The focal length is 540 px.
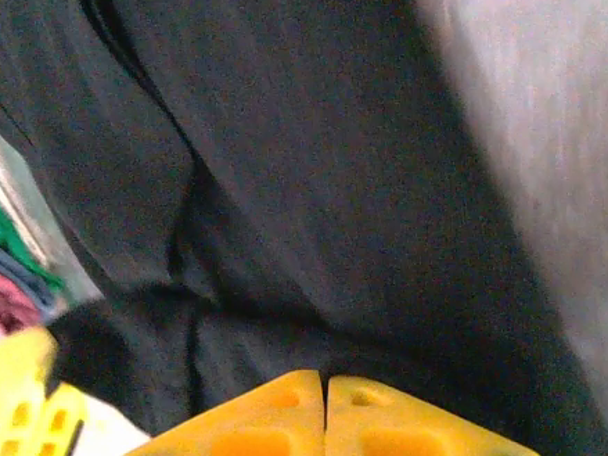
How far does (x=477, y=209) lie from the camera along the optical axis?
0.094 meters

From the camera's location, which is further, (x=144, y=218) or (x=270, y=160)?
(x=144, y=218)

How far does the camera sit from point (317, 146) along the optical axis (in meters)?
0.104

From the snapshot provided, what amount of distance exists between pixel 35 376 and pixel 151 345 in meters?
0.054

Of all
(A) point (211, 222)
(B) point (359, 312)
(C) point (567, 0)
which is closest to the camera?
(C) point (567, 0)

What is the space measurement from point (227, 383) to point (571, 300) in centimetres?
11.3

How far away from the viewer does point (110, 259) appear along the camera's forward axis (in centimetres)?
16.8

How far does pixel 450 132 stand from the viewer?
0.091 meters

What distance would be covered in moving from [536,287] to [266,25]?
0.225ft

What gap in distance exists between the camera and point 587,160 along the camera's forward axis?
76 mm

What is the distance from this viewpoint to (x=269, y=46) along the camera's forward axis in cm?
10.2

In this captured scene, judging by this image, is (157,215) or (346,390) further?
(157,215)

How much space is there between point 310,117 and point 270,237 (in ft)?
0.112

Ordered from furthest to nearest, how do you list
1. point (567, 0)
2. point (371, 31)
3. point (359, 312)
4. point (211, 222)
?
point (211, 222)
point (359, 312)
point (371, 31)
point (567, 0)

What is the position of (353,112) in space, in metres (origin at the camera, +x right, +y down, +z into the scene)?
(0.009, -0.021, 0.096)

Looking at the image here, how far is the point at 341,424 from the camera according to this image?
0.073m

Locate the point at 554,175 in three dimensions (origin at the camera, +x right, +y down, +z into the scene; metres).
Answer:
(0.039, -0.008, 0.081)

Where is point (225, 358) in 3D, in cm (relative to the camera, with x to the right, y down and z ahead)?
(-2.4, 4.0, 17.0)

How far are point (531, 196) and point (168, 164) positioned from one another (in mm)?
102

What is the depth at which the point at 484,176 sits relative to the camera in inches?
3.59

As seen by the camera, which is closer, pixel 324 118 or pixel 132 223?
pixel 324 118

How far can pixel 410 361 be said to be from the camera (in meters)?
0.109

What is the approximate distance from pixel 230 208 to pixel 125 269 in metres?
0.042
